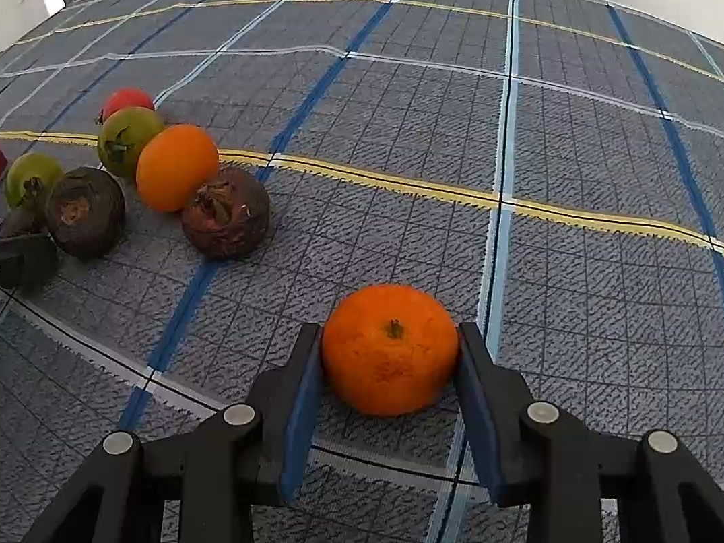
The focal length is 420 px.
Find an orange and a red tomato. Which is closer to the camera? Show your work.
Orange: pixel (387, 339), depth ≈ 10.0 cm
Red tomato: pixel (121, 99), depth ≈ 18.8 cm
Compare the depths: 10.0 < 18.8
Closer: orange
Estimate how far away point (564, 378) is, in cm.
11.7
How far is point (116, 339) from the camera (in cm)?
12.6
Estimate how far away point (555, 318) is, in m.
0.131
